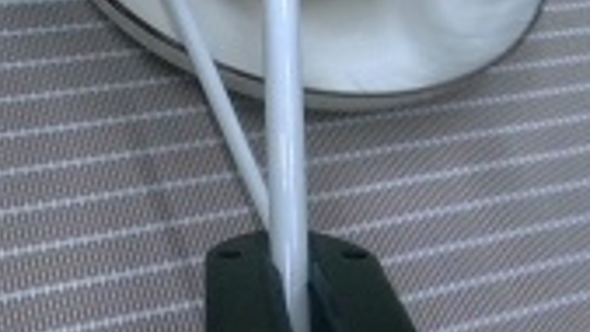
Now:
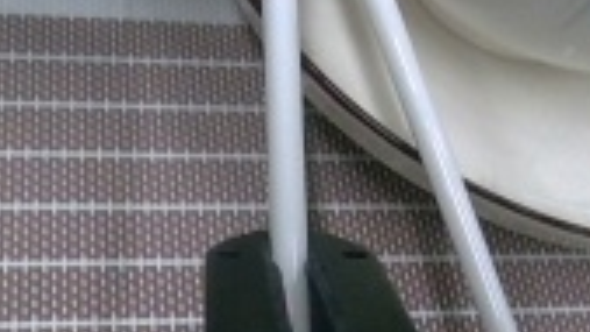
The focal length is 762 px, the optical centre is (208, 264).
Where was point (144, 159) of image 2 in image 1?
[30, 99]
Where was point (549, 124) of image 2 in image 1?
[310, 36]
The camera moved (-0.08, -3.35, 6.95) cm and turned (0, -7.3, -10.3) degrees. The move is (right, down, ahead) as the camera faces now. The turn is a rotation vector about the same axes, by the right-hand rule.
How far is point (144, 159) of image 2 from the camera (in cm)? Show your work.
Same point in image 1: (30, 99)
Lens distortion: small
Corrected for the turn = (30, 99) rotated by (0, 7.3, 10.3) degrees = (161, 82)
Parallax in y = 82 - 159 = -77 px
Pixels from centre = 82 - 264 = -182 px
Depth = (focal length * move down - pixels from centre * move ahead) / parallax = (762 * (-3.35) - (-182) * 6.95) / (-77) = (-2552.7 - (-1264.9)) / (-77) = -1287.8 / (-77) = 16.7 cm
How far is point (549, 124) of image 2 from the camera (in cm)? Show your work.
Same point in image 1: (310, 36)
Lens distortion: small
Corrected for the turn = (310, 36) rotated by (0, 7.3, 10.3) degrees = (451, 61)
Parallax in x = 451 - 549 = -98 px
Pixels from centre = 451 - 208 = 243 px
Depth = (focal length * move right - pixels from centre * move ahead) / parallax = (762 * (-0.08) - 243 * 6.95) / (-98) = (-60.96 - 1688.85) / (-98) = -1749.81 / (-98) = 17.9 cm
